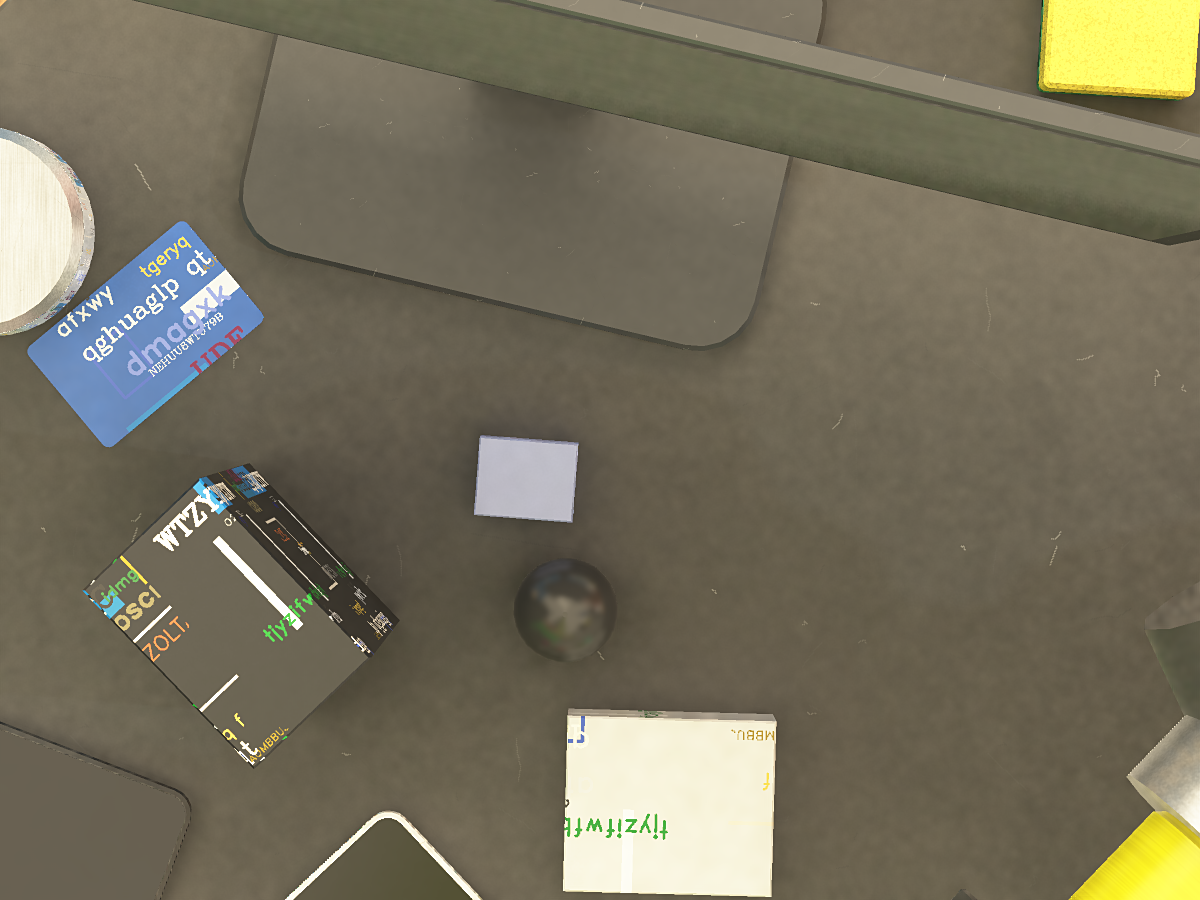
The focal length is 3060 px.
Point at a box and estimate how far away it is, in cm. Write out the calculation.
Position in the image: (669, 802)
Edges: (565, 799), (773, 805)
Size in pixels = √((773 - 565)² + (805 - 799)²) = 208 px
Actual size ≈ 8.5 cm
Depth = focal length × actual size / size in pixels = 3060 × 8.5 / 208 = 125.0 cm
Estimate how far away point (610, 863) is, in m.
1.250
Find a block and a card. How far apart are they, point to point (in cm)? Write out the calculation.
Block: pixel (526, 478), depth ≈ 125.1 cm
Card: pixel (145, 334), depth ≈ 127.0 cm
Difference in the image plane ≈ 17.0 cm
Depth difference = 127.0 - 125.1 = 1.9 cm
Straight-line distance = √(difference in the image plane² + depth difference²) = √(17.0² + 1.9²) = 17.1 cm
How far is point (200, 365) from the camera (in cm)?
127.0
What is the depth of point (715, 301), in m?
1.260
